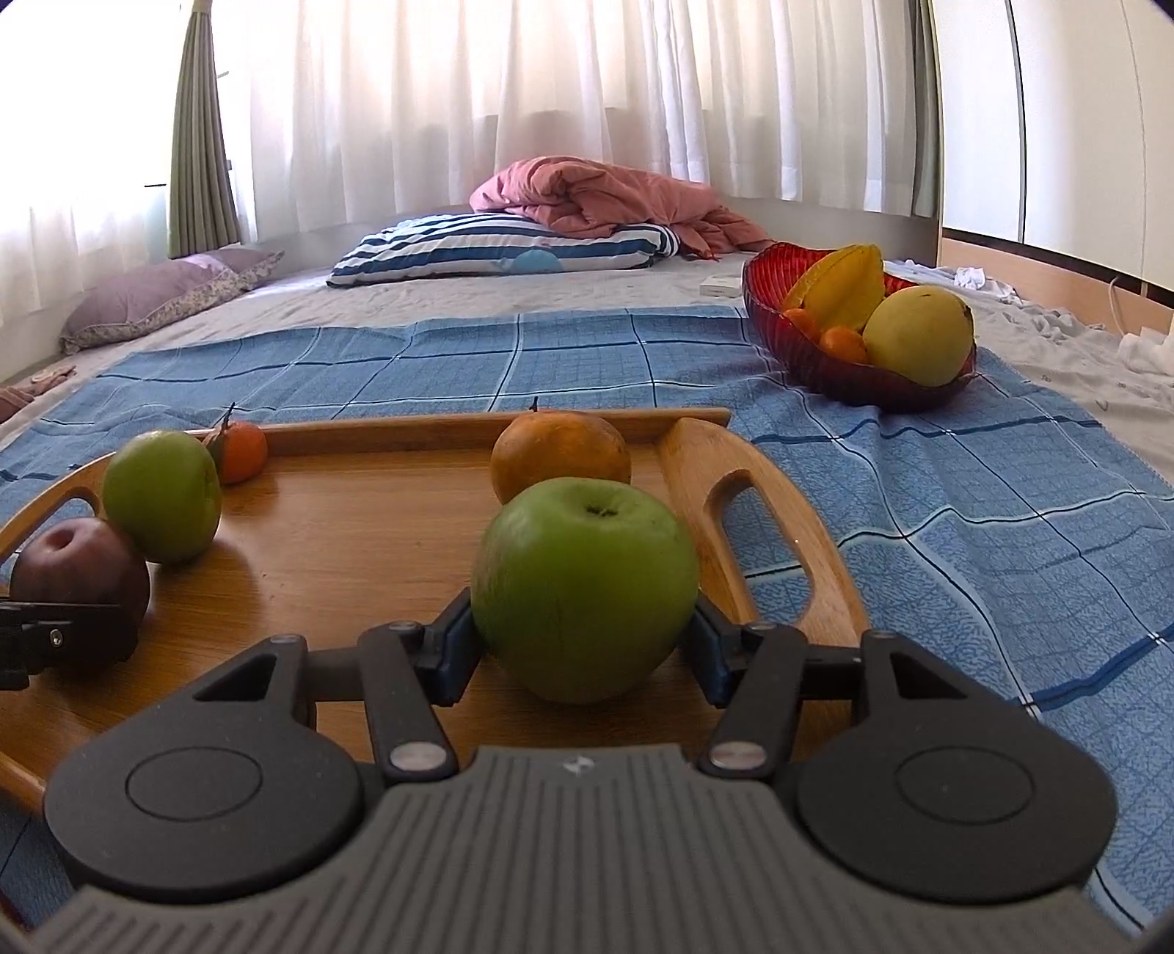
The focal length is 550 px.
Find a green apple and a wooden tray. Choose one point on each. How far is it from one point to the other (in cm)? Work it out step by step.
Green apple: pixel (584, 588), depth ~ 10.4 cm
Wooden tray: pixel (353, 514), depth ~ 23.3 cm
Offset in the image plane ~ 10.4 cm
Depth offset = 23.3 - 10.4 = 12.9 cm
Total distance = sqrt(offset in the image plane**2 + depth offset**2) = sqrt(10.4**2 + 12.9**2) = 16.6 cm
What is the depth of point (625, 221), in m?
0.994
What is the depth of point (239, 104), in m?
1.192
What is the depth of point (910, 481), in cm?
24.1
